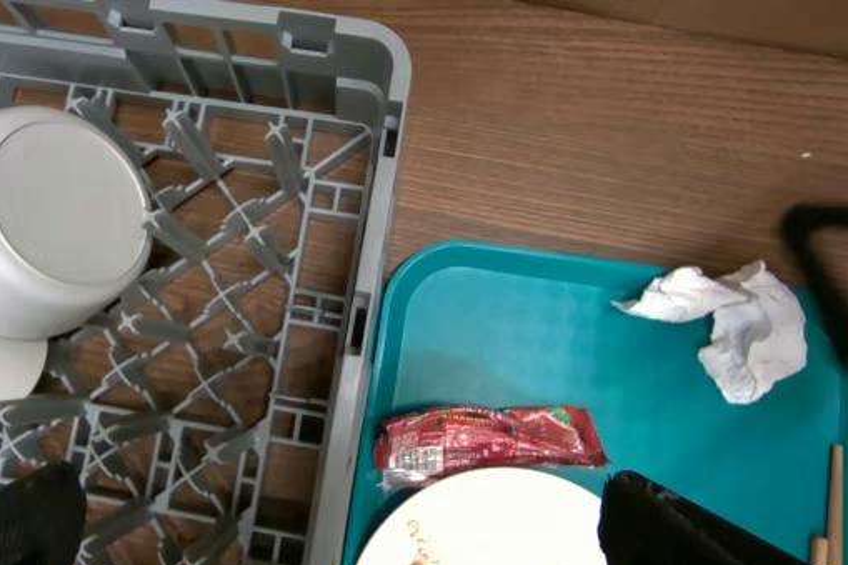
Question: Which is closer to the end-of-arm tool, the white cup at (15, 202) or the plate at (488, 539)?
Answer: the white cup

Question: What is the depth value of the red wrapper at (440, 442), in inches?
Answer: 12.3 in

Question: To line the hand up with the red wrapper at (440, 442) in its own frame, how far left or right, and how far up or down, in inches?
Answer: 2.2 in to the right; 5.5 in down

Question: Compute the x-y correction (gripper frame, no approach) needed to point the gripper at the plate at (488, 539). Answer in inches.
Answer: 3.3 in to the right; 7.6 in down

